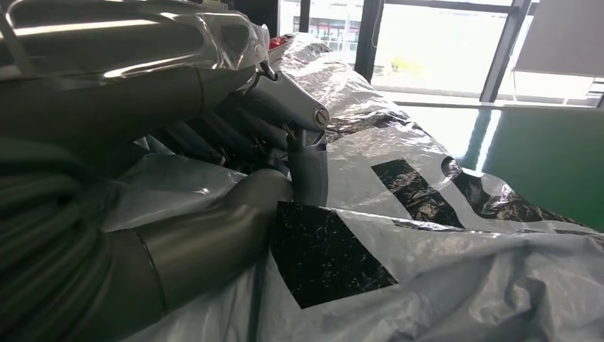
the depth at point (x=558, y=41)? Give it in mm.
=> About 1821 mm.
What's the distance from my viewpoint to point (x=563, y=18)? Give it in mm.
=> About 1784 mm.
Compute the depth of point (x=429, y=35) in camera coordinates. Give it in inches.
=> About 82.7 in.
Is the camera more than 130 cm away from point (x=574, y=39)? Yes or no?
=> Yes.
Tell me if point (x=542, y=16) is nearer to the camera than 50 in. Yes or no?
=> No.
